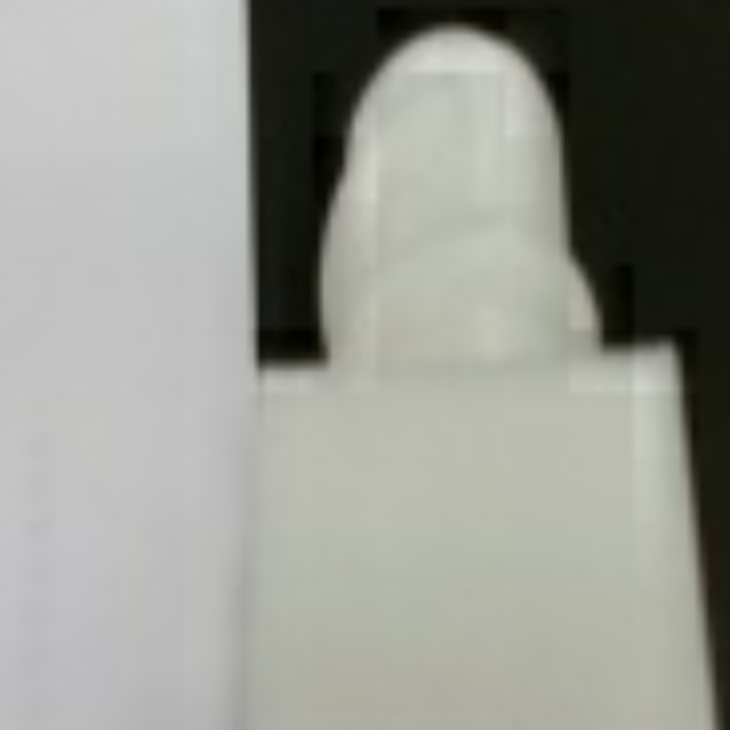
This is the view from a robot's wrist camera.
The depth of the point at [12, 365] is 6 inches.
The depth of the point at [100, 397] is 5 inches.
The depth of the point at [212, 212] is 6 inches.
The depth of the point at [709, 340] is 5 inches.
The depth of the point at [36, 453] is 5 inches.
